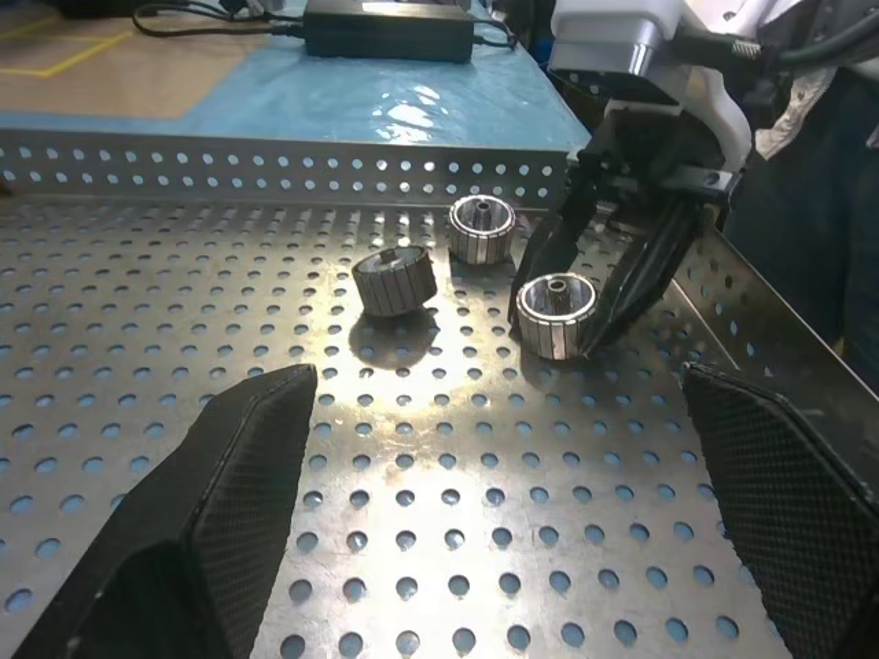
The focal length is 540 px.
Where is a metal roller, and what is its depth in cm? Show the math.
Position in the image: (394, 280)
Edges: (358, 293), (431, 269)
Size in the image = sqrt((431 - 358)^2 + (293 - 269)^2) = 77 px
Real size ≈ 3.5 cm
Depth = focal length * real size / size in the image = 540 * 3.5 / 77 = 24.5 cm
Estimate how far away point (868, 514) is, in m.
0.059
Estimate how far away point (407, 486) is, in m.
0.181
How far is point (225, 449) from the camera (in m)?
0.068
